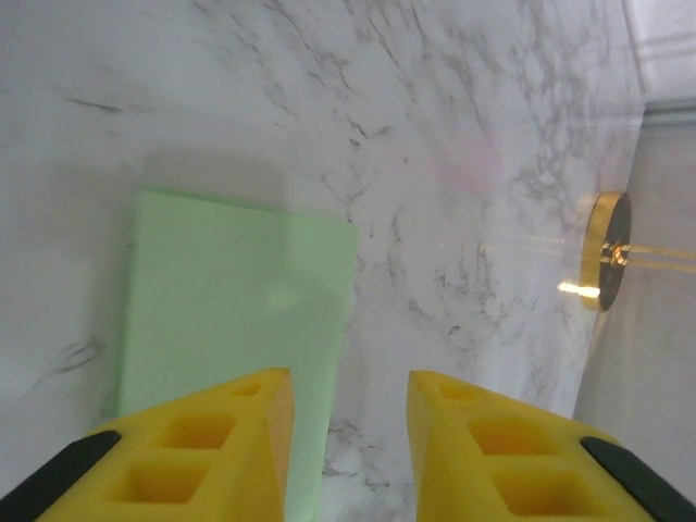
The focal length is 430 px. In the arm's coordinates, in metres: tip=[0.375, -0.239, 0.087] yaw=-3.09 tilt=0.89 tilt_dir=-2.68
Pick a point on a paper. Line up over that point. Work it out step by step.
Paper: pixel (234, 294)
Going straight down, the gripper lands at: (186, 316)
Error right in the picture ≈ 0.018 m
Error up in the picture ≈ 0.004 m
Picture right, in the arm's axes = (cos(yaw), sin(yaw)) = (cos(-3.09), sin(-3.09)) = (-0.999, -0.052)
Picture up, in the arm's axes = (-sin(yaw), cos(yaw)) = (0.052, -0.999)
Move = error right × picture right + error up × picture up = 0.018 × (-0.999, -0.052) + 0.004 × (0.052, -0.999) = (-0.018, -0.005) m
New position = tip + move = (0.375, -0.239) + (-0.018, -0.005) = (0.357, -0.244) m
Distance to move = √((-0.018)² + (-0.005)²) = 0.019 m
Already lined up (within 0.02 m)? 0.019 < 0.02, so yes
